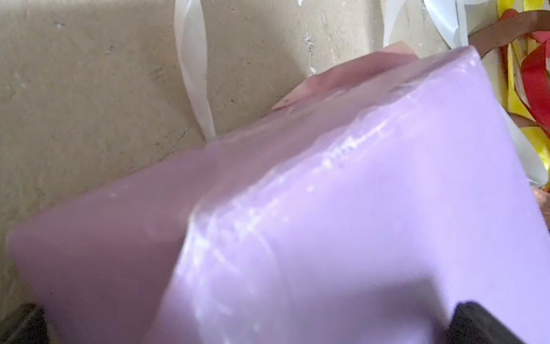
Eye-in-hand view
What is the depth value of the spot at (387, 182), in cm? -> ~9.3cm
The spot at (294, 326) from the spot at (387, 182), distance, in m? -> ~0.036m
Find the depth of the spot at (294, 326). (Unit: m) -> ~0.072m
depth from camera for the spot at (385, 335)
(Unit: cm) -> ~8.7cm
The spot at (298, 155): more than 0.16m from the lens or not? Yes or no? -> no
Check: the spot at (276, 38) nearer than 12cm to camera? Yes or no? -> no
